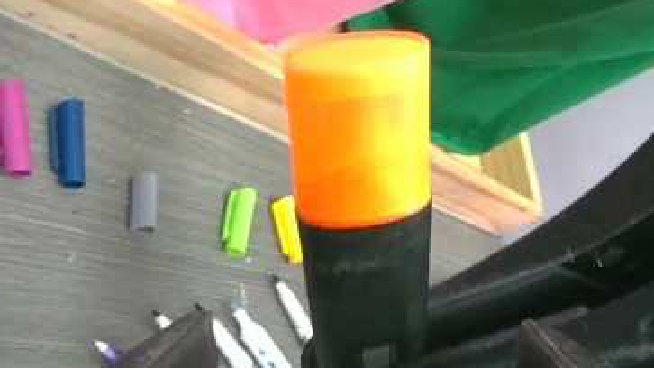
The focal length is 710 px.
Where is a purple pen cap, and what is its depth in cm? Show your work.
Position in the image: (8, 121)
Endpoints: (4, 82), (12, 175)
Size in pixels = √((12 - 4)² + (175 - 82)²) = 93 px
True size ≈ 4.1 cm
Depth = focal length · true size / size in pixels = 710 · 4.1 / 93 = 31.3 cm
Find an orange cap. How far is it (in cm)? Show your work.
Position in the image: (357, 85)
Endpoints: (357, 33), (357, 226)
Size in pixels = 226 - 33 = 193 px
True size ≈ 3.5 cm
Depth = focal length · true size / size in pixels = 710 · 3.5 / 193 = 12.9 cm
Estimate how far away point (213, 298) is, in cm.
37.7
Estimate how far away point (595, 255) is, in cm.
18.0
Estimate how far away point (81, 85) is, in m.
0.34
